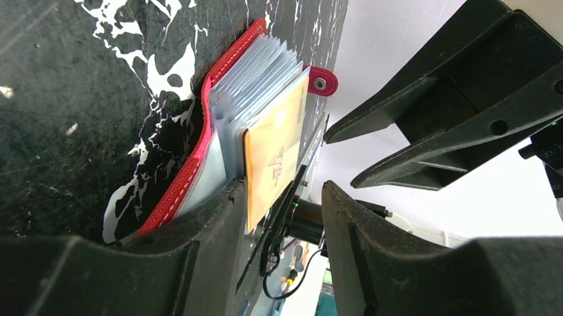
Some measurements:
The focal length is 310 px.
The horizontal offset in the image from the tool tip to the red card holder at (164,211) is 38 mm left.
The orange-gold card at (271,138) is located 24 mm from the end effector's fingertips.
